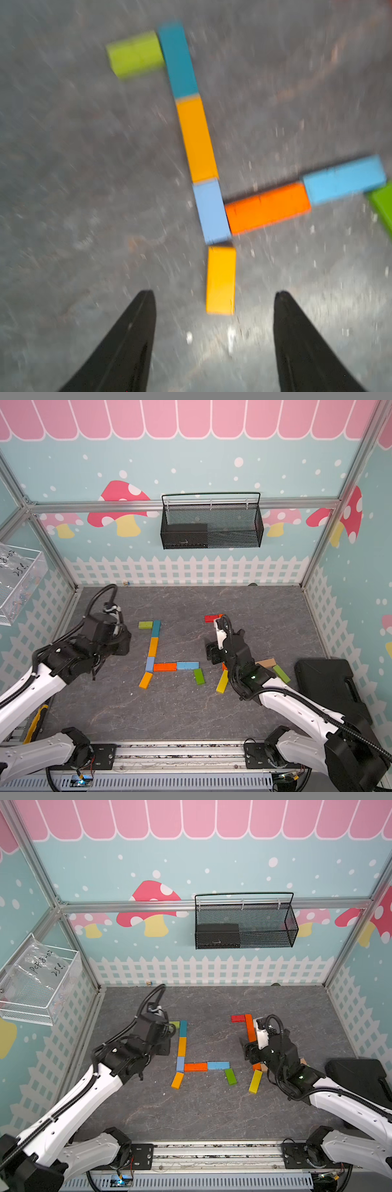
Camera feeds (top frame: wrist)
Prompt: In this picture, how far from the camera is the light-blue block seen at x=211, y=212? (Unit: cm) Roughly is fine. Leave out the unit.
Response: 26

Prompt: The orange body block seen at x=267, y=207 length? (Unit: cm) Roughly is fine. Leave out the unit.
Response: 9

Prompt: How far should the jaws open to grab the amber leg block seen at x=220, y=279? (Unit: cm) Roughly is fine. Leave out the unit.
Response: 3

